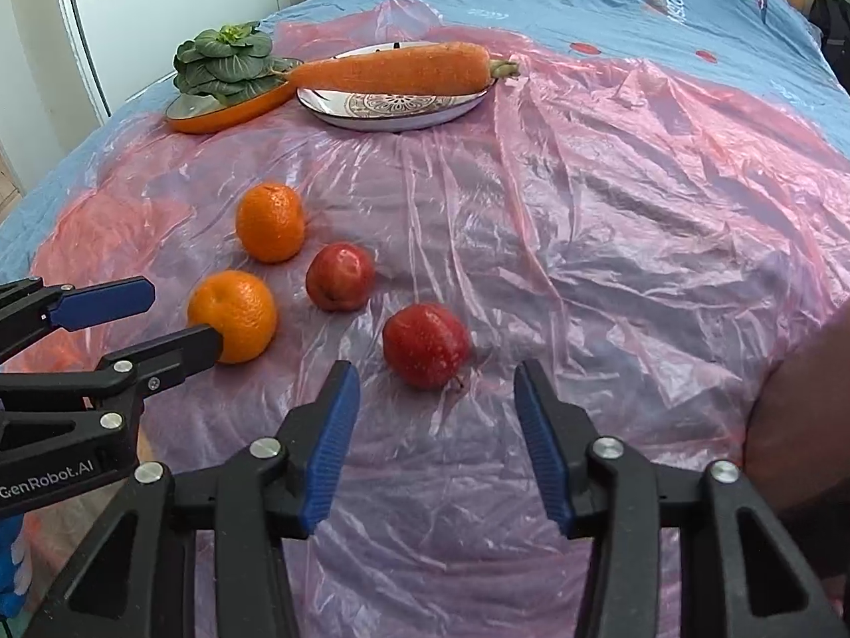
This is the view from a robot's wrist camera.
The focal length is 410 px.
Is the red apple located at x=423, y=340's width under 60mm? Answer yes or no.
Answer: yes
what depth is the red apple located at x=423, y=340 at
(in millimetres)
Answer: 154mm
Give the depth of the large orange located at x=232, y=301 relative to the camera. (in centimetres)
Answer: 16.7cm
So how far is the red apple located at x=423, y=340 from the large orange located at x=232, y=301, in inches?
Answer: 3.5in
